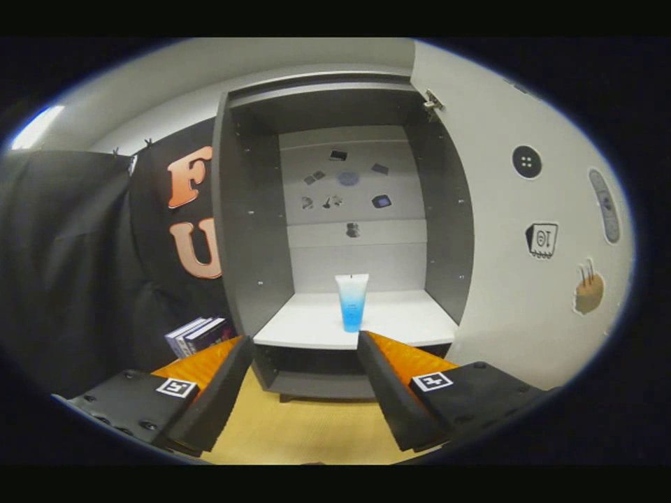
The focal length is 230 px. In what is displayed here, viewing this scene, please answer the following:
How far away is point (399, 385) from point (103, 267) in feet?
4.083

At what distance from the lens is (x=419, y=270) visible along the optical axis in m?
0.581

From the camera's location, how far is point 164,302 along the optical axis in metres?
0.858

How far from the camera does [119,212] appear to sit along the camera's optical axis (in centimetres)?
74.9

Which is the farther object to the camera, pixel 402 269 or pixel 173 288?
pixel 173 288

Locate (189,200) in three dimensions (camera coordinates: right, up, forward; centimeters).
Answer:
(-57.3, 24.6, 75.8)

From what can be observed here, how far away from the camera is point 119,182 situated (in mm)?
734

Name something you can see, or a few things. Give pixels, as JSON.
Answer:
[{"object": "cabinet door", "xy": [520, 279]}, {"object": "white shelf", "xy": [409, 325]}, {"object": "tube", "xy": [352, 301]}]

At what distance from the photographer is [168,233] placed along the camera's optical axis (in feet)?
2.587

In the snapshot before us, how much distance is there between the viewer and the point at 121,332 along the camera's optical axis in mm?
690

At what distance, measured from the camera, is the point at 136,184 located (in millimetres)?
765

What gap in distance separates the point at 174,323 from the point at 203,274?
15.88 inches

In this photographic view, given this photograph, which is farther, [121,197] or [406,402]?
[121,197]

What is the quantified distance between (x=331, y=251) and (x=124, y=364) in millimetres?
1255

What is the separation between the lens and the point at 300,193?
0.582 meters

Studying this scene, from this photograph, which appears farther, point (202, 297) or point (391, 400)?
point (202, 297)

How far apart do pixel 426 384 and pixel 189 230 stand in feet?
3.090

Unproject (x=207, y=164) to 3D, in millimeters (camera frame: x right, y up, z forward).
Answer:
(-479, 397, 726)
